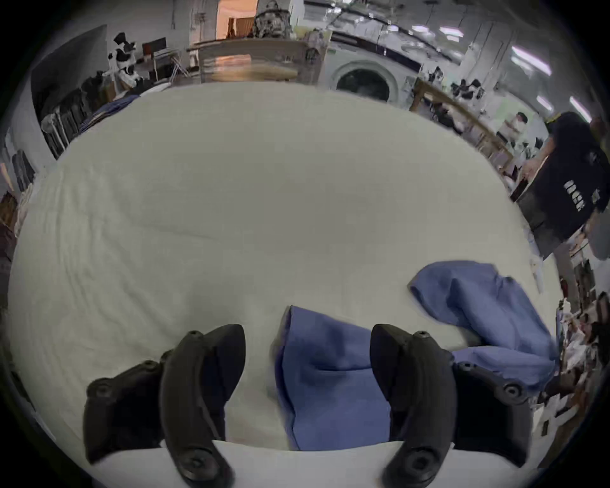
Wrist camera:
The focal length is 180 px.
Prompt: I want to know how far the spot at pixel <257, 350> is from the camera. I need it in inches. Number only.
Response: 5.2

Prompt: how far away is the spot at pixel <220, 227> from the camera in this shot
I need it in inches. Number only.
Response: 6.9

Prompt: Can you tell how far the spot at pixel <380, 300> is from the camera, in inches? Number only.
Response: 6.6

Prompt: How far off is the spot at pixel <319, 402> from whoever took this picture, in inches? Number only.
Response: 4.6

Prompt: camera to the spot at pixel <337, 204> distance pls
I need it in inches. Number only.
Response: 8.5

